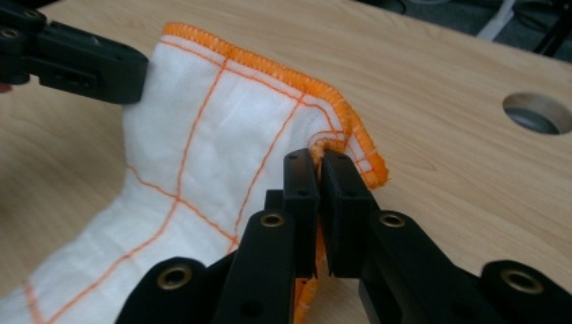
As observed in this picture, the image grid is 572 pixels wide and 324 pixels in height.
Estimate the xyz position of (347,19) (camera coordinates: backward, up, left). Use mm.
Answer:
(-339, 165, -72)

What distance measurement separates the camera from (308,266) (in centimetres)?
7.8

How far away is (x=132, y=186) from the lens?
191mm

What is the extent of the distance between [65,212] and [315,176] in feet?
0.632

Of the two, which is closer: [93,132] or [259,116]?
[259,116]

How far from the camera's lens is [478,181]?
19.7 centimetres

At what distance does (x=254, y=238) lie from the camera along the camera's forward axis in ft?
0.209

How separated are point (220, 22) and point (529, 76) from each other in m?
0.322

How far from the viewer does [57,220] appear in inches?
7.56

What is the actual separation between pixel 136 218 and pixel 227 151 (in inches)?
3.11

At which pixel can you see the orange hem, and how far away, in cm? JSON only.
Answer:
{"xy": [337, 100], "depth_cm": 11.3}

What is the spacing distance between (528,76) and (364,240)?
0.951ft

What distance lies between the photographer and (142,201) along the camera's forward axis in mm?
188

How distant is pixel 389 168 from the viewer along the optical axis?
20.7 centimetres

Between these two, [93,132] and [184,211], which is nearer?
[184,211]

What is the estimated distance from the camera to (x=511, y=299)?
5.1 centimetres

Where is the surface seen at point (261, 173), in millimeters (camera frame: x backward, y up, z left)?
(-143, -6, 12)

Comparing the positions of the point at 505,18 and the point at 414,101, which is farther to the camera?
the point at 505,18
